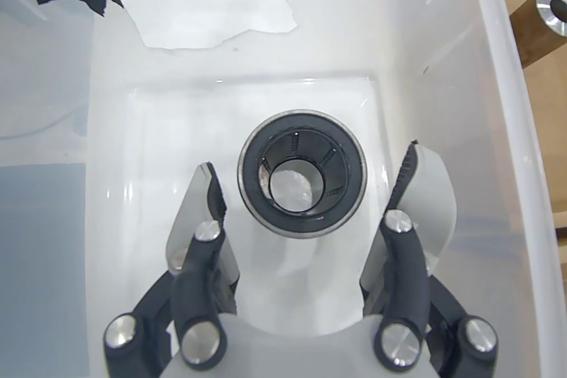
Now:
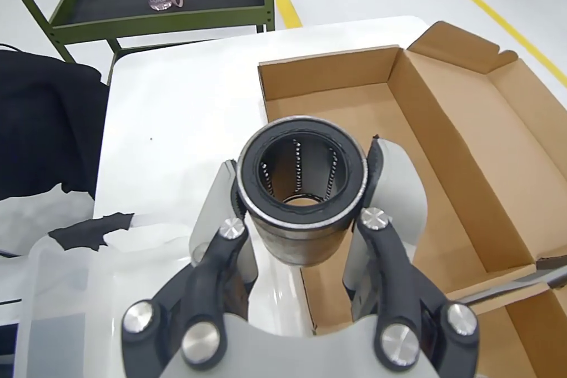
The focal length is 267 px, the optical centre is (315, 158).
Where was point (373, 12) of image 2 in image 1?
out of view
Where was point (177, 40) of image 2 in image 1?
out of view
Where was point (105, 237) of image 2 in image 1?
out of view
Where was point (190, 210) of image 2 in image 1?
[251, 13]
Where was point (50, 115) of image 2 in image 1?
out of view
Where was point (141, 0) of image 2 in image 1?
out of view
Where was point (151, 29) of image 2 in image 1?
out of view
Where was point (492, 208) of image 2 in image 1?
out of view
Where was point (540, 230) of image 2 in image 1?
out of view
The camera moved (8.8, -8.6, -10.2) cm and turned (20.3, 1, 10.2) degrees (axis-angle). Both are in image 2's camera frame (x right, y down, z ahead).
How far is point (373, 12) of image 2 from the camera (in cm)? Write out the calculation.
Match in image 1: out of view, so can't triangulate
Depth ~ 162.4 cm
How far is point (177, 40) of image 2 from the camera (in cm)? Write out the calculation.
Match in image 1: out of view, so can't triangulate
Depth ~ 125.4 cm
